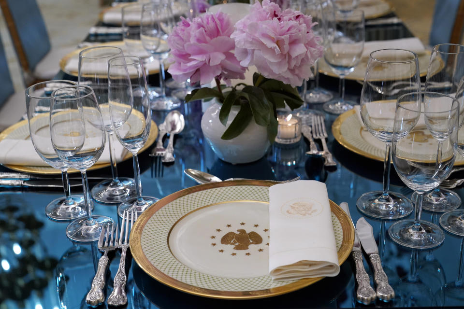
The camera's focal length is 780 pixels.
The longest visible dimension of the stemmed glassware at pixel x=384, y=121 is 24.7 centimeters.
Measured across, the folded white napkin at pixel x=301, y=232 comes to 8.1 centimeters.
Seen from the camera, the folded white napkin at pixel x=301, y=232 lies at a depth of 100.6 centimeters.
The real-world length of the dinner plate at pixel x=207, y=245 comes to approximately 29.9 centimeters.
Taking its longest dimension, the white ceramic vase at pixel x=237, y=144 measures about 11.8 centimeters.
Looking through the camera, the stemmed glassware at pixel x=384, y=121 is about 113.6 centimeters away.
